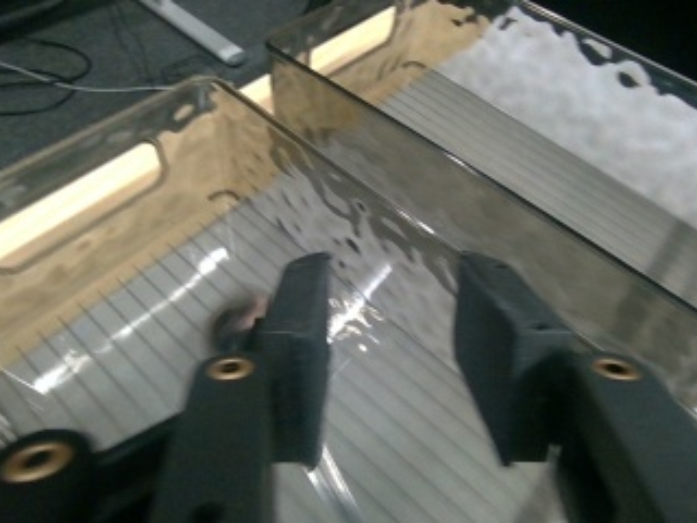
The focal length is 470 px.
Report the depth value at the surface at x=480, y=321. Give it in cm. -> 9.0 cm.
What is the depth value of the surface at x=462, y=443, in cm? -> 20.8 cm.
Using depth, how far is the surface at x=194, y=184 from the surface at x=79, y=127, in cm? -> 120.2 cm.
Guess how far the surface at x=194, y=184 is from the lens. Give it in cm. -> 24.6 cm.
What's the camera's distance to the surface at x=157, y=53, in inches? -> 56.5 in.
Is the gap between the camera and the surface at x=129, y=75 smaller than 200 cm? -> Yes.
